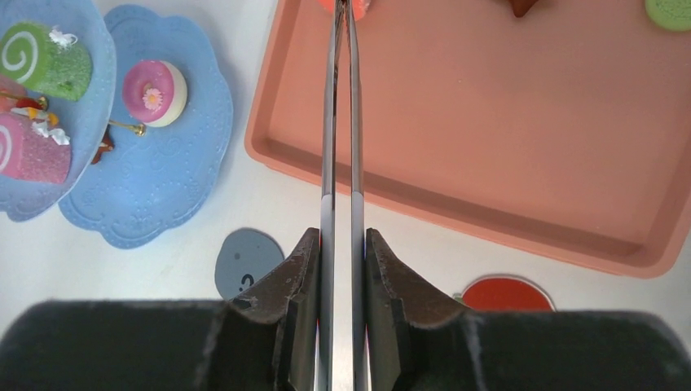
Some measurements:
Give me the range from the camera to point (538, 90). Roughly 26.7 cm.
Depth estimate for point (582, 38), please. It's roughly 25.8 cm from the lens.
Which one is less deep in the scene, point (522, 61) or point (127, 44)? Point (522, 61), I think.
